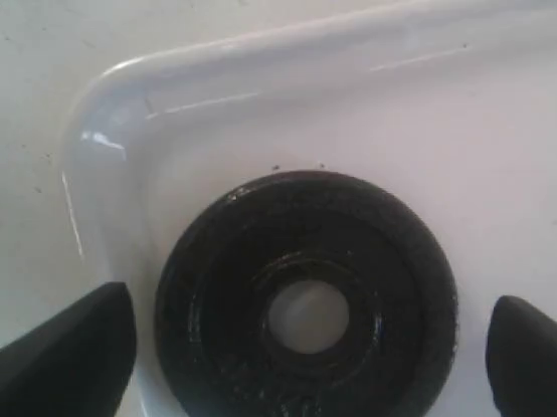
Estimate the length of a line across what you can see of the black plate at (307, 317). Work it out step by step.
Physical span: about 8.3 cm
Opposite edges: (156, 321), (454, 321)
Apparent span = 454 - 156 = 298 px
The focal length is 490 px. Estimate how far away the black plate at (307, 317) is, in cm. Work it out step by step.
Depth = focal length * physical span / apparent span = 490 * 8.3 / 298 = 13.6 cm
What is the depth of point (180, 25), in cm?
14.9
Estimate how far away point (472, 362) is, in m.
0.155
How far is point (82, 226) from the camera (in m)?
0.147
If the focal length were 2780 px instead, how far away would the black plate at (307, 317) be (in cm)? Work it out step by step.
Depth = focal length * physical span / apparent span = 2780 * 8.3 / 298 = 77.4 cm
